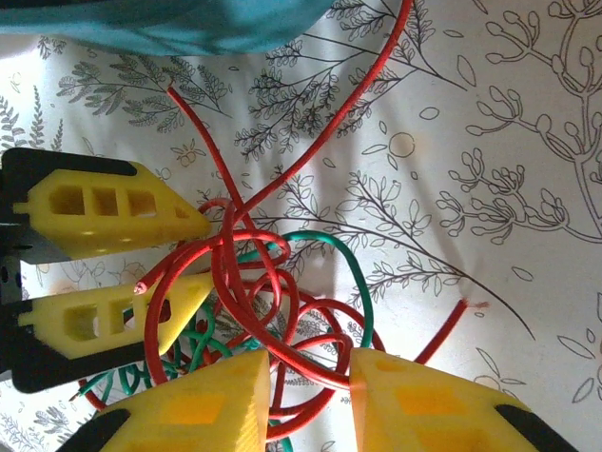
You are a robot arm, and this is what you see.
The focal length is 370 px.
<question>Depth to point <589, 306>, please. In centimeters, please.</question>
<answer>about 11.4 centimeters</answer>
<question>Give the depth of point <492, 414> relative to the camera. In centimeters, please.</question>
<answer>about 6.0 centimeters</answer>
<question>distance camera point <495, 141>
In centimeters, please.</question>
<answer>about 11.9 centimeters</answer>
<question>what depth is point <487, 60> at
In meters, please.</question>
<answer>about 0.118 meters</answer>
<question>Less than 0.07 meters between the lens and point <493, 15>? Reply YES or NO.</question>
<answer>NO</answer>
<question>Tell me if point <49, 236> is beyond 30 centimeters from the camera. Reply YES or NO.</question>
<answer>NO</answer>
